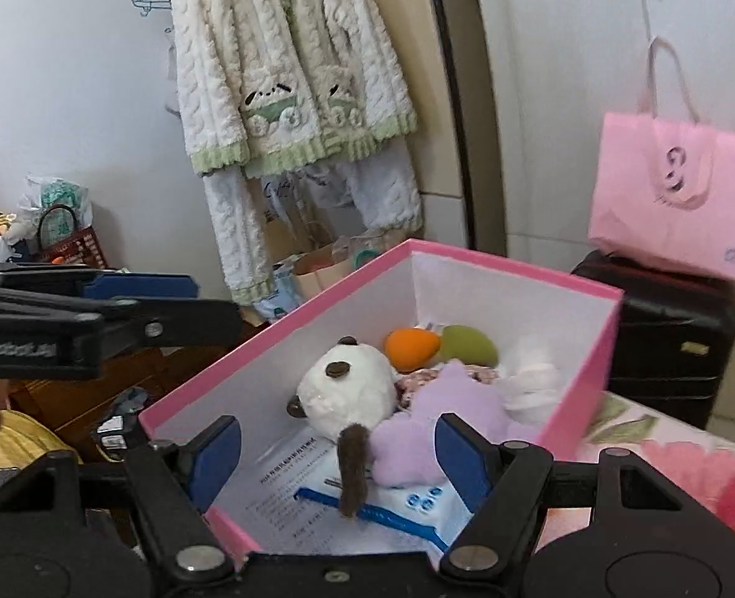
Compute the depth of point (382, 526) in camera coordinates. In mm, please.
289 mm
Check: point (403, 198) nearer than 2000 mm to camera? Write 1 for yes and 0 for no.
1
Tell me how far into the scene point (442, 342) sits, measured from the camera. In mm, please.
416 mm
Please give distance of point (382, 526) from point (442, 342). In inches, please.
7.1 in
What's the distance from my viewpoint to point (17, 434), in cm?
80.3 cm
